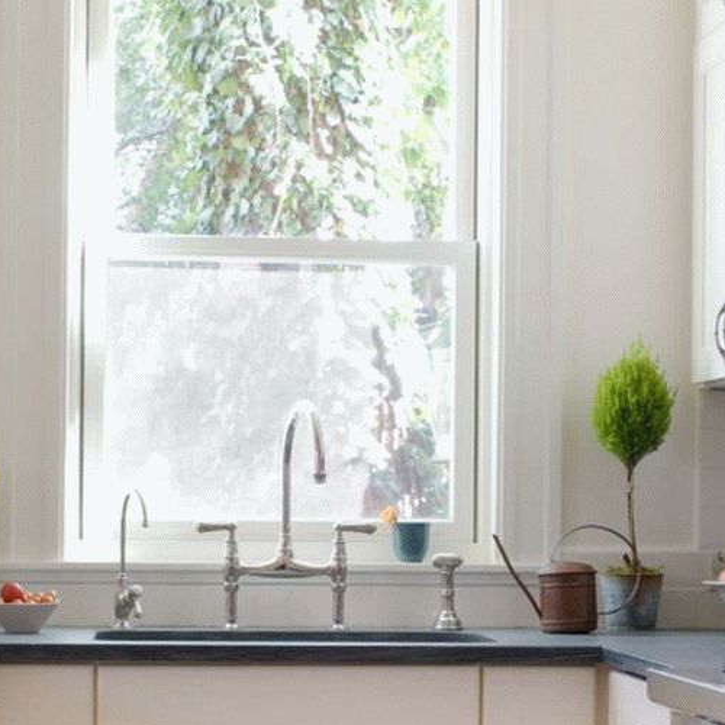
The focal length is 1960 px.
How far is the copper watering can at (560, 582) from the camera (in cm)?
366.8
